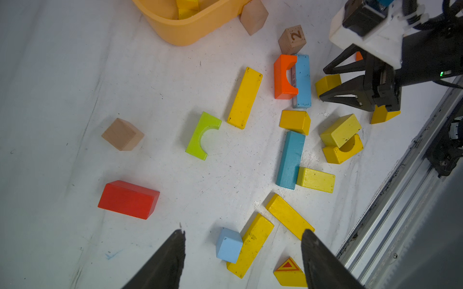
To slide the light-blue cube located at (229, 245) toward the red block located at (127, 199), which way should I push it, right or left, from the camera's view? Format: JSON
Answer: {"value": "left"}
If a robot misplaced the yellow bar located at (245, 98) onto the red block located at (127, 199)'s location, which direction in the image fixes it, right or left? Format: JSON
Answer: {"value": "right"}
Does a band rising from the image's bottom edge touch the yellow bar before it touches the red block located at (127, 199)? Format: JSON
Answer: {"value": "no"}
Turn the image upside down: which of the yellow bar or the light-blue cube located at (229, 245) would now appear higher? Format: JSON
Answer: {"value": "the light-blue cube"}
